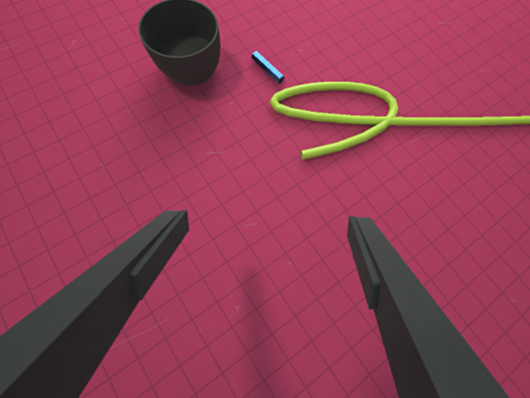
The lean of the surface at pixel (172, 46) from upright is 89 deg.
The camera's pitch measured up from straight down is 17 deg.
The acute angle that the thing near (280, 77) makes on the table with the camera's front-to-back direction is 42 deg.
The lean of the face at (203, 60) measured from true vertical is 2 deg.
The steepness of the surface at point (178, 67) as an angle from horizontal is 87 deg.
